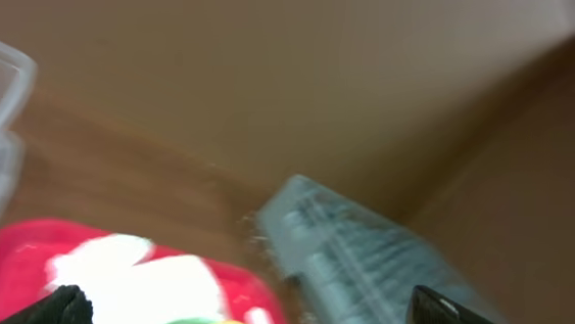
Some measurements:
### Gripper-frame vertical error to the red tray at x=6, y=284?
108 millimetres down.

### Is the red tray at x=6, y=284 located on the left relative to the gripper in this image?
Yes.

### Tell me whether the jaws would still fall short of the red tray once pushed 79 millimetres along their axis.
Yes.

